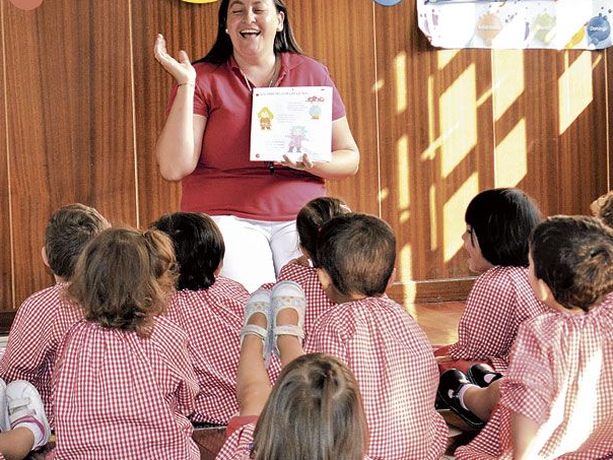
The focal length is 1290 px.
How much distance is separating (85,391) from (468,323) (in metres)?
1.25

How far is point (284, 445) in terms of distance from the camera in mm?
2523

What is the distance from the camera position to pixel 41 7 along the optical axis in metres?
5.69

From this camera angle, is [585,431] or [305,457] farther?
[585,431]

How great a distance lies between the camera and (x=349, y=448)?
2553 mm

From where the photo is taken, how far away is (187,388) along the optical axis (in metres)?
3.41

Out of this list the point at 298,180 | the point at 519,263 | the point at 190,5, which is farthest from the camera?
the point at 190,5

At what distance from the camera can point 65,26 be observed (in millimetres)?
5735

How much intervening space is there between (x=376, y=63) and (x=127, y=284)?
3.17 meters

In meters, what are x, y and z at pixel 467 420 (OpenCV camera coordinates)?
(0.48, 0.57, 3.84)

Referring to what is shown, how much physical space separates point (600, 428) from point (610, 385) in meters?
0.11

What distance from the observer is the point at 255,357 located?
3042 mm

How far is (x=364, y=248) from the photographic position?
323 cm

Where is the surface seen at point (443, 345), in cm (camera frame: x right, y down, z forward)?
(52, 44, 491)

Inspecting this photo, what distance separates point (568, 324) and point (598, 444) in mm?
331

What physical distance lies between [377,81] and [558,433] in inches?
126

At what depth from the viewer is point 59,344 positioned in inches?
147

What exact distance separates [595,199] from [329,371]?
4292 mm

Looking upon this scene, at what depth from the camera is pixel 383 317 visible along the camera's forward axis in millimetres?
3267

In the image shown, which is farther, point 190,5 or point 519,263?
point 190,5

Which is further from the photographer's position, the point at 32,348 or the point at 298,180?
the point at 298,180

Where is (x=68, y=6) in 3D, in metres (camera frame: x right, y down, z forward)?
(-1.05, -0.98, 5.73)

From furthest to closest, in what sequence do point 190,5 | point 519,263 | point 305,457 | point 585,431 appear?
point 190,5
point 519,263
point 585,431
point 305,457
